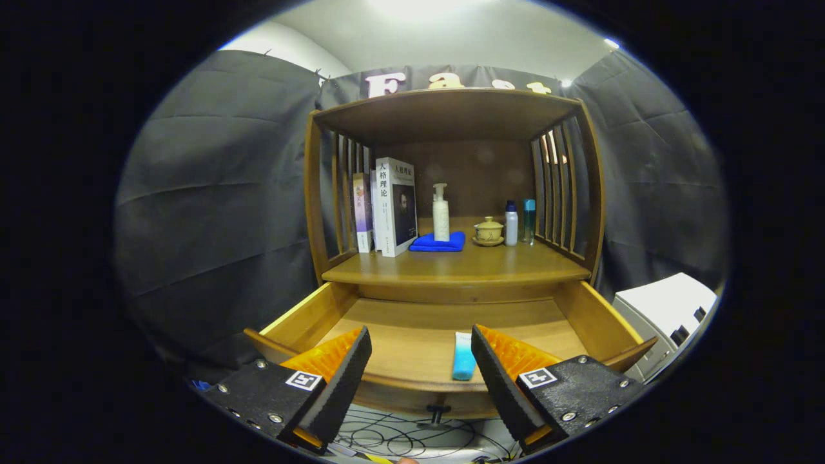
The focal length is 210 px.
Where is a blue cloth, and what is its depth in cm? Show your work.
Position in the image: (425, 243)
Edge pixels: (414, 241), (465, 241)
Size in the image = 465 - 414 = 51 px
True size ~ 13.3 cm
Distance = focal length * true size / size in the image = 210 * 13.3 / 51 = 54.8 cm
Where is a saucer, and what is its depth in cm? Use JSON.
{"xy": [479, 242], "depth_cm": 54.8}
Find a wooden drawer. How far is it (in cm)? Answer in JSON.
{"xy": [568, 323], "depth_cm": 31.0}
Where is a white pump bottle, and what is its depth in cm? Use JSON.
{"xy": [439, 205], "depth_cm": 56.2}
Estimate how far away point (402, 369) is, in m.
0.267
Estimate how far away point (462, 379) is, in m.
0.230
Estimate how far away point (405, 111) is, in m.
0.362
